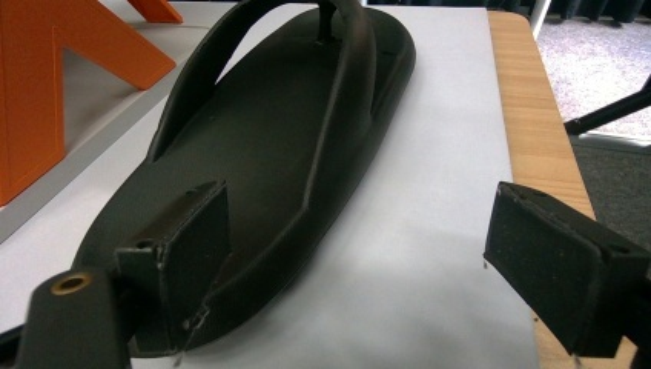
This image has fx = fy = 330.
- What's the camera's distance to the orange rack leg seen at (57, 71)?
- approx. 17.1 centimetres
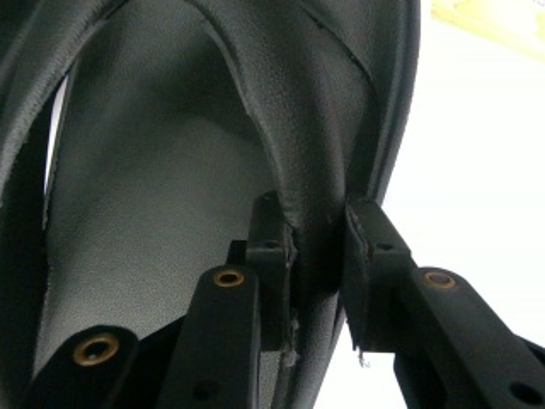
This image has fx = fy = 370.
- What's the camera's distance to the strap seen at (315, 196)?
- approx. 8.4 centimetres
